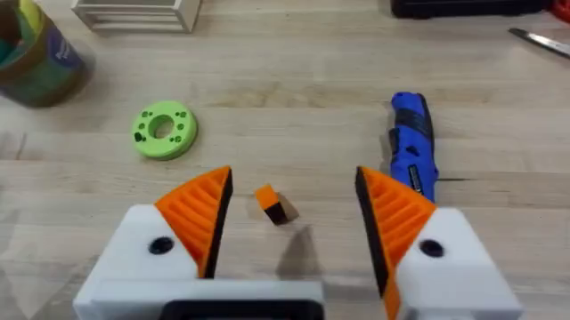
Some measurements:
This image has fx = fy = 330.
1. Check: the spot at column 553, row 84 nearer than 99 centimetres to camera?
Yes.
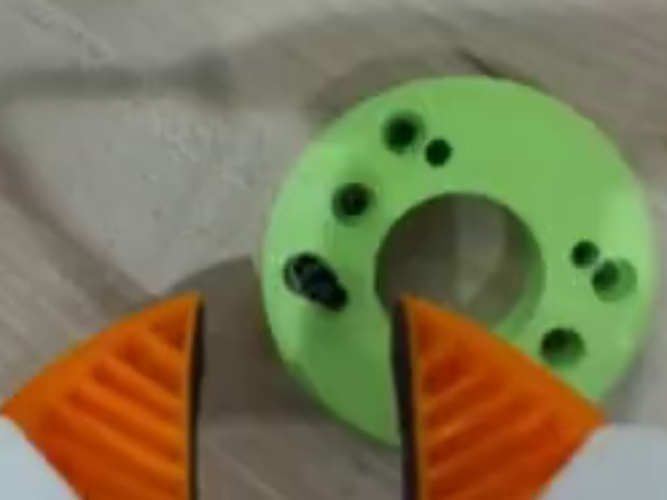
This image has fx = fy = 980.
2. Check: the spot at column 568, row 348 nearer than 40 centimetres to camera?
Yes.
